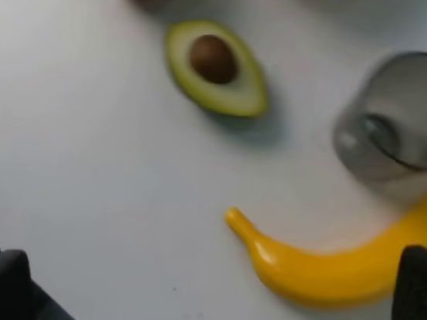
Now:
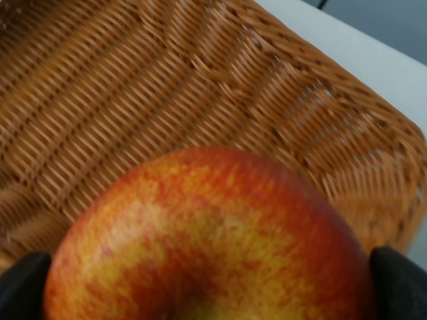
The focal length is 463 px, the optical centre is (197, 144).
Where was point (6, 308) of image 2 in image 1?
on the gripper
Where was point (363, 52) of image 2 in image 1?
out of view
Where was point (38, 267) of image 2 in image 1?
on the gripper
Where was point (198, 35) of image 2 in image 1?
out of view
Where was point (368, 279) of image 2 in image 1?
on the gripper
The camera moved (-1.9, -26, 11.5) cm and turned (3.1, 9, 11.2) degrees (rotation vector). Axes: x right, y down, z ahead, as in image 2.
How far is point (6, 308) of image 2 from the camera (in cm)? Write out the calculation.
In image 1: it moves with the camera, so can't triangulate
Depth by eye ≈ 9.0 cm
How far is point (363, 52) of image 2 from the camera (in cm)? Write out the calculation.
In image 1: out of view, so can't triangulate
Depth by eye ≈ 35.4 cm
